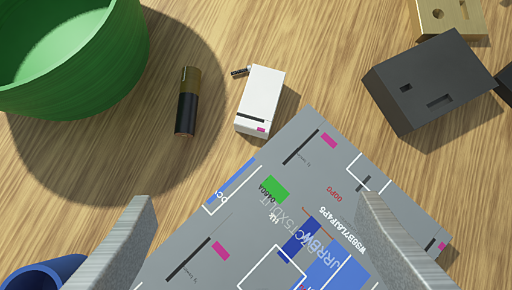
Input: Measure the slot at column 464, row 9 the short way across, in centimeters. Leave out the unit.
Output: 0.7
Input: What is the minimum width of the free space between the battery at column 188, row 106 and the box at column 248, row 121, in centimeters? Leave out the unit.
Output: 3.6
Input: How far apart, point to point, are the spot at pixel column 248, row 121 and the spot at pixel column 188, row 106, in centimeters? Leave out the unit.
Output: 5.6
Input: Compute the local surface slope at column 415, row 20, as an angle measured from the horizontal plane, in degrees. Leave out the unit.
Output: 90
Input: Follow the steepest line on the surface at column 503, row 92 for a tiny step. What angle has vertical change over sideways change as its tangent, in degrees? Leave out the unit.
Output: 90
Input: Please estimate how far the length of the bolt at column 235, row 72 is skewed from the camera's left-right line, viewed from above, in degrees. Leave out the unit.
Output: 18
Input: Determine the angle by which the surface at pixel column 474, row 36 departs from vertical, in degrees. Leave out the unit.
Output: 2
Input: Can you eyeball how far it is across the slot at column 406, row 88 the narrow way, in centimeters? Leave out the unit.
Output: 0.5
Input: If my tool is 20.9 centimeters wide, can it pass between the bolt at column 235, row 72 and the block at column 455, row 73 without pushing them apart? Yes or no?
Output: No.
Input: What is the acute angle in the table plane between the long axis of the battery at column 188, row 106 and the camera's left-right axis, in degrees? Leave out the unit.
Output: 87
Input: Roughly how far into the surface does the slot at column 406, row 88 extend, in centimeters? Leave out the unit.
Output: 0.5
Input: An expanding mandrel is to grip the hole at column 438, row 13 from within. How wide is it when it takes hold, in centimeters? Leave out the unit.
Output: 1.2
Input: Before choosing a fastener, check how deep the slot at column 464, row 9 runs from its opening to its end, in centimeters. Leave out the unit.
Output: 0.5
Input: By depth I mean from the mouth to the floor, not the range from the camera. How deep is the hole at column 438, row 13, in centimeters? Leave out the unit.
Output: 0.9
